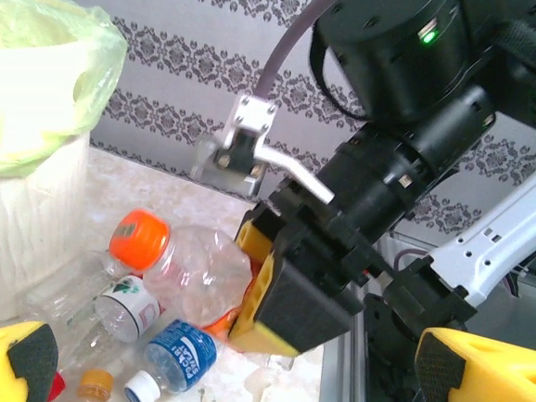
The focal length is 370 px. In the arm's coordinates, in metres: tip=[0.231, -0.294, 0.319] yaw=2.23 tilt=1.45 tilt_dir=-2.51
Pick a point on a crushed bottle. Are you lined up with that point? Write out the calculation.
Crushed bottle: at (197, 273)
Spot straight below the gripper: below the picture
Gap right in the picture ≈ -0.008 m
Gap up in the picture ≈ 0.086 m
Picture right, in the arm's axes = (cos(yaw), sin(yaw)) = (cos(2.23), sin(2.23)) = (-0.612, 0.790)
Picture up, in the arm's axes = (-sin(yaw), cos(yaw)) = (-0.790, -0.612)
Move = gap right × picture right + gap up × picture up = -0.008 × (-0.612, 0.790) + 0.086 × (-0.790, -0.612) = (-0.063, -0.059) m
New position = tip + move = (0.231, -0.294) + (-0.063, -0.059) = (0.168, -0.353) m
Length of the move = √((-0.063)² + (-0.059)²) = 0.086 m
Lined up (within 0.02 m)? 0.086 ≥ 0.02, so no
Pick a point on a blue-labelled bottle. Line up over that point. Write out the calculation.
Blue-labelled bottle: at (179, 356)
Spot straight below the gripper: below the picture
Gap right in the picture ≈ -0.003 m
Gap up in the picture ≈ 0.155 m
Picture right, in the arm's axes = (cos(yaw), sin(yaw)) = (cos(2.23), sin(2.23)) = (-0.612, 0.790)
Picture up, in the arm's axes = (-sin(yaw), cos(yaw)) = (-0.790, -0.612)
Move = gap right × picture right + gap up × picture up = -0.003 × (-0.612, 0.790) + 0.155 × (-0.790, -0.612) = (-0.121, -0.097) m
New position = tip + move = (0.231, -0.294) + (-0.121, -0.097) = (0.110, -0.391) m
Length of the move = √((-0.121)² + (-0.097)²) = 0.155 m
Lined up before moving (within 0.02 m)? 0.155 ≥ 0.02, so no
